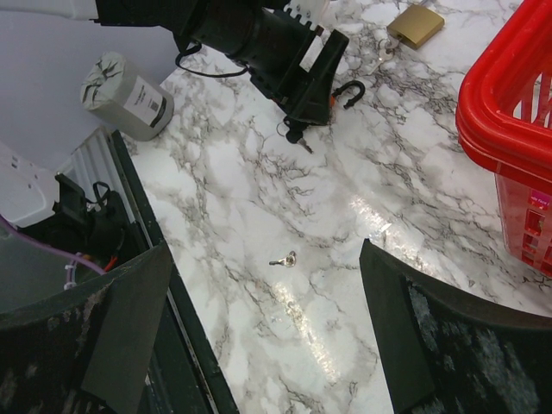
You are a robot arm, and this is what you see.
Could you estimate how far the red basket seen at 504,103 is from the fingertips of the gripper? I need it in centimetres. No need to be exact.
11 cm.
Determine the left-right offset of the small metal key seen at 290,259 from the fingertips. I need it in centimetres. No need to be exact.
2 cm right.
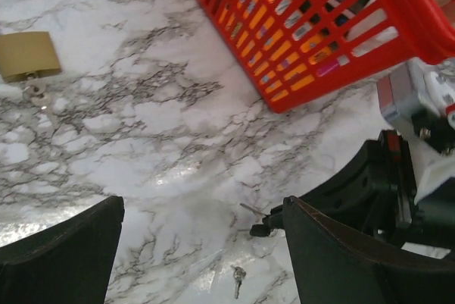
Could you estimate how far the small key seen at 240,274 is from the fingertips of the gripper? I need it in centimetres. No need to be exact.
24 cm.
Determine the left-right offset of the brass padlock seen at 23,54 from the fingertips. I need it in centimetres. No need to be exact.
19 cm left.
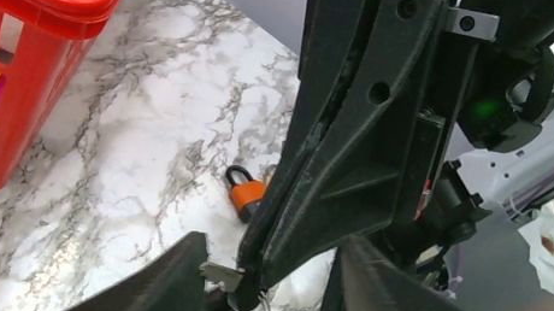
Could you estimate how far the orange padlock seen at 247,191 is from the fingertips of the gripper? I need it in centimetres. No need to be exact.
38 cm.
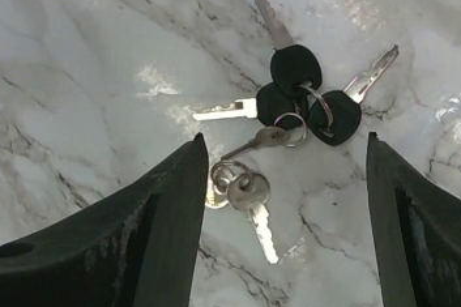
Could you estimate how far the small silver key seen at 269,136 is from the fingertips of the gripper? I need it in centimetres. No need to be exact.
8 cm.
